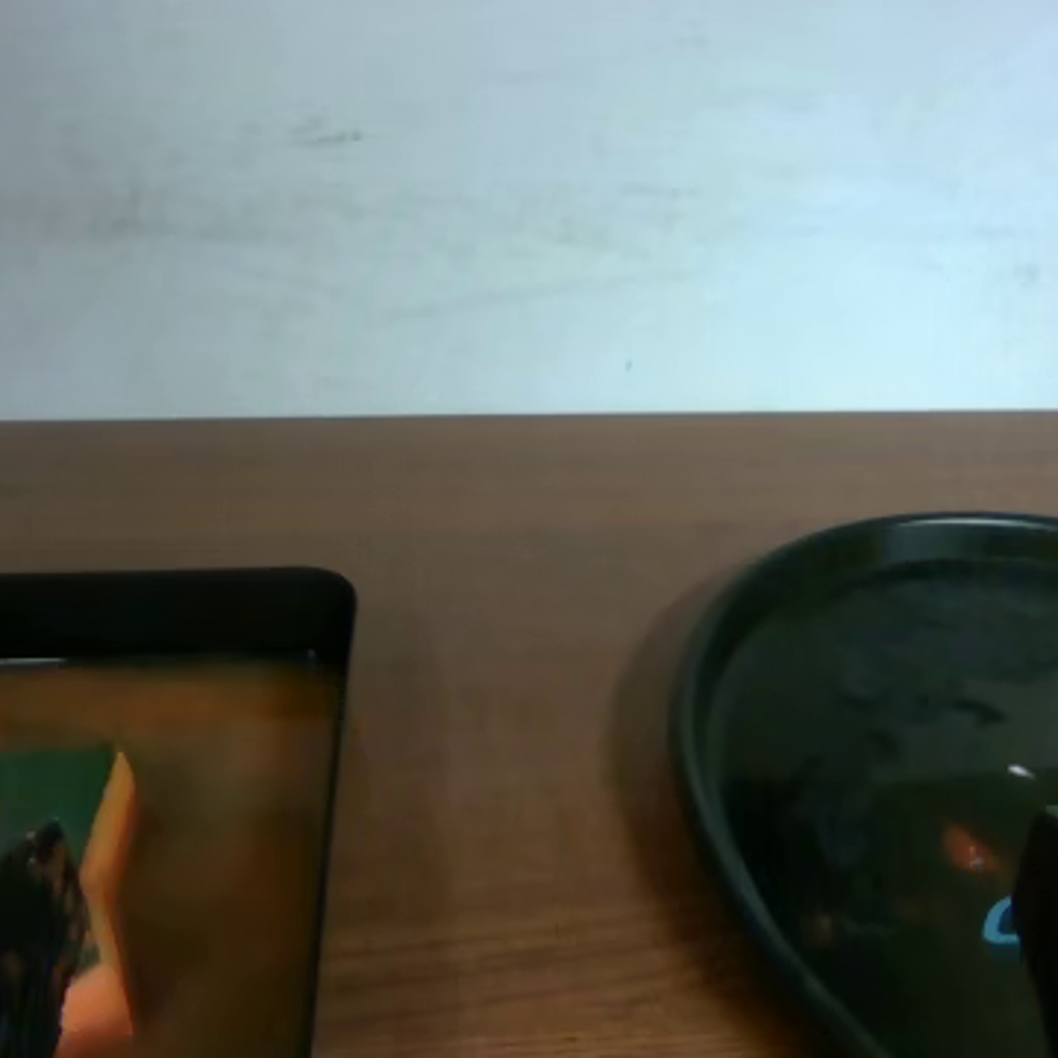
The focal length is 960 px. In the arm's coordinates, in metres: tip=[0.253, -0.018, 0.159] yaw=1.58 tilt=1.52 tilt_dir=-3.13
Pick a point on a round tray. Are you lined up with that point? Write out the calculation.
Round tray: pixel (959, 671)
Going straight down, the gripper lands: below the image
Offset right in the image ≈ 0.180 m
Offset up in the image ≈ 0.258 m
Image right, in the arm's axes = (cos(yaw), sin(yaw)) = (cos(1.58), sin(1.58)) = (-0.009, 1.000)
Image up, in the arm's axes = (-sin(yaw), cos(yaw)) = (-1.000, -0.009)
Move = offset right * image right + offset up * image up = 0.180 * (-0.009, 1.000) + 0.258 * (-1.000, -0.009) = (-0.260, 0.178) m
Goal = tip + move = (0.253, -0.018) + (-0.260, 0.178) = (-0.007, 0.160) m
Length of the move = sqrt((-0.260)^2 + 0.178^2) = 0.315 m
Lined up (within 0.02 m)? 0.315 >= 0.02, so no
